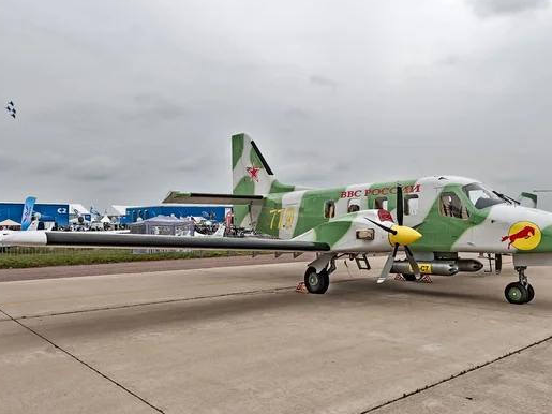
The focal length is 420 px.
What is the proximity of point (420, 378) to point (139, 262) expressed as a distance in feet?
60.7

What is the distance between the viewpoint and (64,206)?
75672 millimetres

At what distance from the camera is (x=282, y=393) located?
4323mm

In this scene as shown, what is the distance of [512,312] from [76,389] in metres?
7.83

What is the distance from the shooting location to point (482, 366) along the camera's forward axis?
16.6 ft

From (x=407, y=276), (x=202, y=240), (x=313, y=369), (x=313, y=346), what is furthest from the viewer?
(x=407, y=276)

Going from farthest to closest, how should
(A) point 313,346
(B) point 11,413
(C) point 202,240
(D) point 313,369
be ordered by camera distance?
(C) point 202,240 → (A) point 313,346 → (D) point 313,369 → (B) point 11,413

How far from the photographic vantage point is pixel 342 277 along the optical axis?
1503 cm

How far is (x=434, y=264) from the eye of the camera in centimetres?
1016

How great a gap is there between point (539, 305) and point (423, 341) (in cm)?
465

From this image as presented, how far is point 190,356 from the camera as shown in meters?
5.65

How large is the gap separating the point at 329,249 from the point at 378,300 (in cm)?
169

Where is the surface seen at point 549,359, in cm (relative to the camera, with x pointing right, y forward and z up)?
(349, 529, -195)

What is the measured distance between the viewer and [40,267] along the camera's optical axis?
1881 centimetres

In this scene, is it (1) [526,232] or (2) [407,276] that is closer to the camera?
(1) [526,232]

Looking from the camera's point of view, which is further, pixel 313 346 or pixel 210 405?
pixel 313 346

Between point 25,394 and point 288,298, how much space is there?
22.0 ft

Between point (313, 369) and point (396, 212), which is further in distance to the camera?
point (396, 212)

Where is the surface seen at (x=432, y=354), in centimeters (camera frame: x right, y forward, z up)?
(209, 558, -197)

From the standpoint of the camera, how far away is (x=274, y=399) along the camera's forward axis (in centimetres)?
417

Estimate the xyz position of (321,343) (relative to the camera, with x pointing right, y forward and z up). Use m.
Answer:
(0.66, 6.20, -2.01)

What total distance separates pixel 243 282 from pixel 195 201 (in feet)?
10.1

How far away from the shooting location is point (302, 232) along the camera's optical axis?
13.5 m
